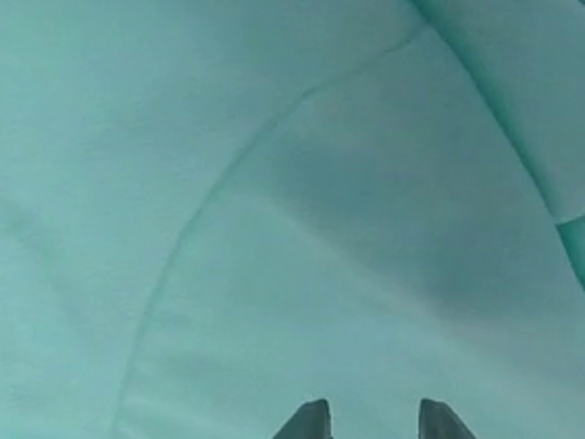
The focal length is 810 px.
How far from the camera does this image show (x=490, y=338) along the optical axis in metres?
0.160

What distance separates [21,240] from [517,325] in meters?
0.108

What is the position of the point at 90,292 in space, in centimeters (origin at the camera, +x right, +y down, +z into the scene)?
(-4.5, 1.7, 18.8)

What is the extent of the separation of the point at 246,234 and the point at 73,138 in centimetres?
3.8

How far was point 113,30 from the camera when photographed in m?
0.147

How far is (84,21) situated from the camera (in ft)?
0.484

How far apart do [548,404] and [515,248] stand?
43mm

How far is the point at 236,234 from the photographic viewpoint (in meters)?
0.167

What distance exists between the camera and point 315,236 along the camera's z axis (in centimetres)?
16.0

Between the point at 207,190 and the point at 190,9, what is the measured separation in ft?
0.120

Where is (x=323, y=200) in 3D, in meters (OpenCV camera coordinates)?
(0.006, -0.003, 0.155)

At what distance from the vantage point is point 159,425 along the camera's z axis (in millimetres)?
203

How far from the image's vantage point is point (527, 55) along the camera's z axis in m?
0.123

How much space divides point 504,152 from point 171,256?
0.248 ft

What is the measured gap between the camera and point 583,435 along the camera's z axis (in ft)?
0.558

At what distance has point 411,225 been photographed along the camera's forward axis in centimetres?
15.1

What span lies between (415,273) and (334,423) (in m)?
0.054

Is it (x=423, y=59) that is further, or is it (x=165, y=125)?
(x=165, y=125)

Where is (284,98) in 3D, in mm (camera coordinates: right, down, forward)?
(-1, -20, 145)
